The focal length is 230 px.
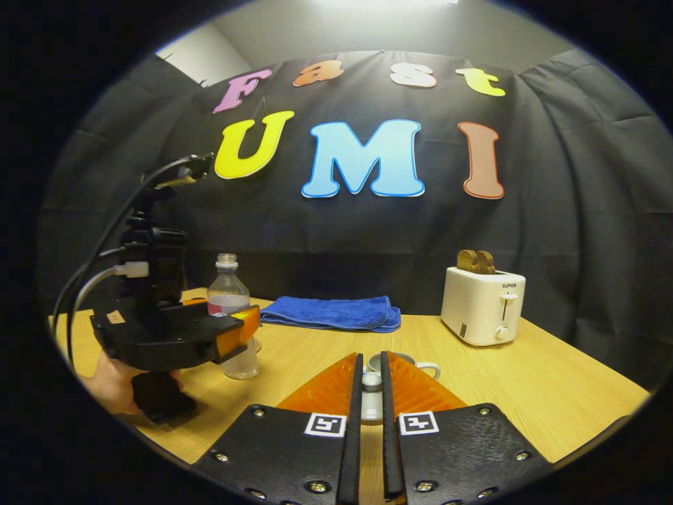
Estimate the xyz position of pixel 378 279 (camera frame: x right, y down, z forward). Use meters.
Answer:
(0.119, 0.086, 0.619)

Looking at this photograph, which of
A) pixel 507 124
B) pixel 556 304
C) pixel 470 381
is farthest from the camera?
pixel 507 124

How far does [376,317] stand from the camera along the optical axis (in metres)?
0.498

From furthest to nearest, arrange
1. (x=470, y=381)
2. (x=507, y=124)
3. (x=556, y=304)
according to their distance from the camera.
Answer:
(x=507, y=124) → (x=556, y=304) → (x=470, y=381)

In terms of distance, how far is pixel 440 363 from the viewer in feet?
1.030

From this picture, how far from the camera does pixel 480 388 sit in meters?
0.215

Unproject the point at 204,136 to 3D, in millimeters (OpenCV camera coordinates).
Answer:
(-585, -551, 706)

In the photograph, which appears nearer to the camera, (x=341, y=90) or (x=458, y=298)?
(x=458, y=298)

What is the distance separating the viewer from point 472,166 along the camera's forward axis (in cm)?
54.4

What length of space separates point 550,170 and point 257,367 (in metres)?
0.978

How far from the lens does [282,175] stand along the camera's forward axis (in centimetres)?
65.6

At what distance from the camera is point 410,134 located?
1.900 feet

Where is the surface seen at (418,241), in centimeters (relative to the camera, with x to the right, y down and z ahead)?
(22.5, -3.5, 58.7)

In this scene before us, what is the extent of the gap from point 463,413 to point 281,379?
301 millimetres

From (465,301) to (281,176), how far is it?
639mm

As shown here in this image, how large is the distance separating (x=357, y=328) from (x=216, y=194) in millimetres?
682

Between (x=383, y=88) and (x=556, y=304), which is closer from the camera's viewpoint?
(x=556, y=304)

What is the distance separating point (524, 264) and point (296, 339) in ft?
2.268

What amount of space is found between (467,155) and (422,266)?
0.421m

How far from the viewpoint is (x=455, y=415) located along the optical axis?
0.053m

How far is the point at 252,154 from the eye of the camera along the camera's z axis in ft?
2.204

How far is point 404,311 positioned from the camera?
61.1 centimetres

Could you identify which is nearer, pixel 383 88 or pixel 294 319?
pixel 294 319
